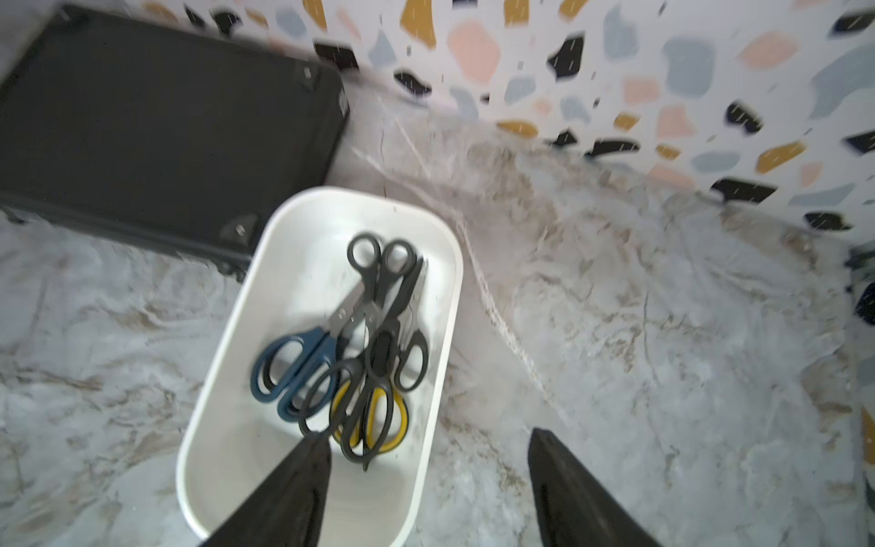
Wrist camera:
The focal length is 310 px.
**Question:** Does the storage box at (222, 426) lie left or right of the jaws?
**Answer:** Left, I think.

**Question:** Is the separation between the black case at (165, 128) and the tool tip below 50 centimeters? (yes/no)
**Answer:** Yes

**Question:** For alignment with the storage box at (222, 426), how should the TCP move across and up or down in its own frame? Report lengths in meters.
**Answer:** Move the gripper 0.163 meters to the left and 0.118 meters down.

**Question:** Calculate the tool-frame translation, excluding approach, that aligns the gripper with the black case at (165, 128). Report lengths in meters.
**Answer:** To line the gripper up with the black case at (165, 128) in its own frame, it should move 0.245 meters to the left and 0.072 meters up.

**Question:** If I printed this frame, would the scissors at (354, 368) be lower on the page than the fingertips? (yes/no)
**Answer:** No.

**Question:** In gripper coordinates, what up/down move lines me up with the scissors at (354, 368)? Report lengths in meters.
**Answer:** The gripper's vertical error to the scissors at (354, 368), expressed in its own frame, is 0.100 meters down.

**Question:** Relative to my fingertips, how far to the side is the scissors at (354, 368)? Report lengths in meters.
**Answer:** That's 0.068 meters to the left.

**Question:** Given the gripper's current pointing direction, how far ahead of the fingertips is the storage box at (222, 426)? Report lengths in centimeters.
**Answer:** 9.9 centimeters.

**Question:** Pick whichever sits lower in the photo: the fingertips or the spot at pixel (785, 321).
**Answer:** In the photo, the fingertips appear lower than the spot at pixel (785, 321).

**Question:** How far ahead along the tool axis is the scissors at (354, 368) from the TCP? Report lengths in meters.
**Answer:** The scissors at (354, 368): 0.140 meters.

